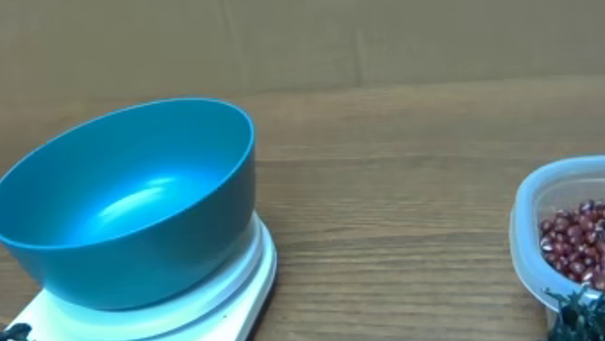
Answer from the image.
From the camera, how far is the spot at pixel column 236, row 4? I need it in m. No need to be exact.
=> 0.64 metres or so.
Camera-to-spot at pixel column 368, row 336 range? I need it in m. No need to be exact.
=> I'd estimate 0.34 metres.
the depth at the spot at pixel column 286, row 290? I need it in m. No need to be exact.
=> 0.38 metres.
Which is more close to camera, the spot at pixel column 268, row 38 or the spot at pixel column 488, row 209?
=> The nearer one is the spot at pixel column 488, row 209.
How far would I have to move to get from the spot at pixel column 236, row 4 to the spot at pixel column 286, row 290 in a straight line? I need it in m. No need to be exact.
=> It's about 0.37 metres.
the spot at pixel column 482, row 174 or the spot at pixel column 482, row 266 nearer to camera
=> The spot at pixel column 482, row 266, by the look of it.
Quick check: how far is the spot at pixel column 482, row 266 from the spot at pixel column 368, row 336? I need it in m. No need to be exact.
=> Straight line: 0.09 metres.
